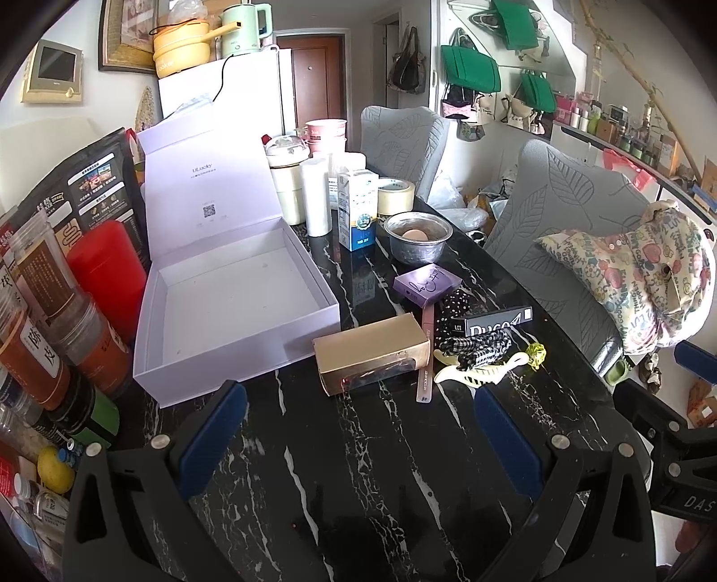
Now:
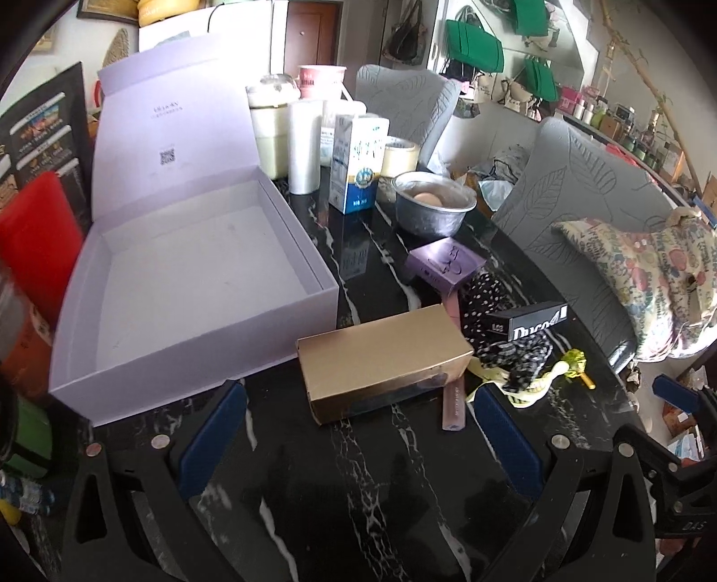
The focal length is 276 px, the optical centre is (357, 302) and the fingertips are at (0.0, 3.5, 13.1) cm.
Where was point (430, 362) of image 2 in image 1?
[399, 349]
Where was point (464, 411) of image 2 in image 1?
[431, 387]
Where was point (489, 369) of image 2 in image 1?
[449, 356]
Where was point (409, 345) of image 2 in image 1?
[385, 339]
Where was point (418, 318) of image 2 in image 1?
[394, 322]
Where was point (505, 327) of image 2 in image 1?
[462, 326]
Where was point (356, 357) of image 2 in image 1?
[351, 347]
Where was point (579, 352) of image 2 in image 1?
[539, 345]
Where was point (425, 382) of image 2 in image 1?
[399, 365]
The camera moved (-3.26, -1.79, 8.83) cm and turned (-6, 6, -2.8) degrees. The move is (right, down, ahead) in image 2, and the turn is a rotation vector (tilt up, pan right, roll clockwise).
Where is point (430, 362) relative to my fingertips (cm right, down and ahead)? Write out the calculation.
In image 1: (399, 349)
Lens distortion: small
Without the rotation = (399, 349) rotated by (6, -6, 2.8) degrees = (368, 321)
Parallax in x = 368 - 430 = -62 px
Pixels from centre = 368 - 357 = 11 px
Depth = (focal length * move right - pixels from centre * move ahead) / parallax = (276 * (-3.26) - 11 * 8.83) / (-62) = (-899.76 - 97.13) / (-62) = -996.89 / (-62) = 16.1 cm
Right of the camera ~ 4.5 cm
Down from the camera ~ 3.7 cm
From the fingertips = (right, down, depth) - fingertips = (4.5, 3.7, 16.1) - (0.0, 3.5, 13.1) = (4.5, 0.2, 3.0) cm
If I closed now, would that point be between the fingertips? no
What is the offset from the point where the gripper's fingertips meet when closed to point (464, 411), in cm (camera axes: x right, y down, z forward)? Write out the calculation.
In image 1: (431, 387)
Lens distortion: too large to triangulate
Estimated depth ~ 16.7 cm
Right of the camera ~ 7.3 cm
Down from the camera ~ 7.4 cm
From the fingertips = (right, down, depth) - fingertips = (7.3, 7.4, 16.7) - (0.0, 3.5, 13.1) = (7.3, 3.9, 3.6) cm
If I closed now, would that point be between the fingertips? no
